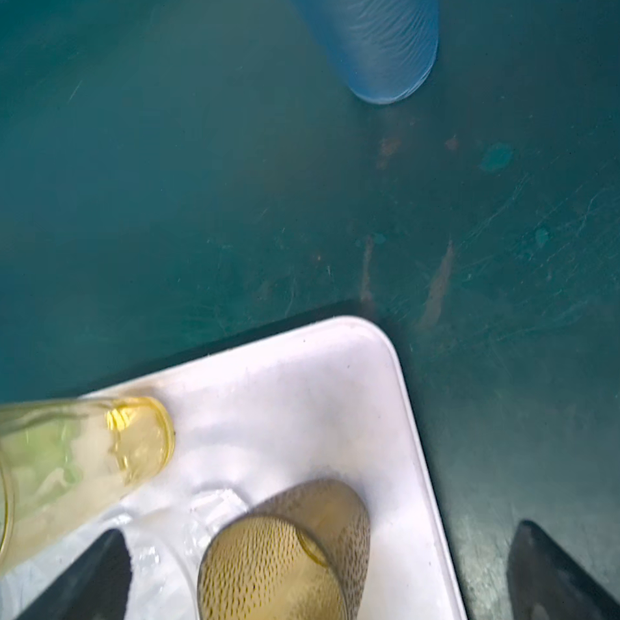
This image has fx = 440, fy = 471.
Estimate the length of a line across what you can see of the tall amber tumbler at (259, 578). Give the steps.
Physical span ≈ 7.8 cm
Edges: (201, 565), (359, 602)
Span in the image = √((359 - 201)² + (602 - 565)²) = 162 px
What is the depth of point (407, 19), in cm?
22.3
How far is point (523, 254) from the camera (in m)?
0.26
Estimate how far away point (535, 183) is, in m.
0.26
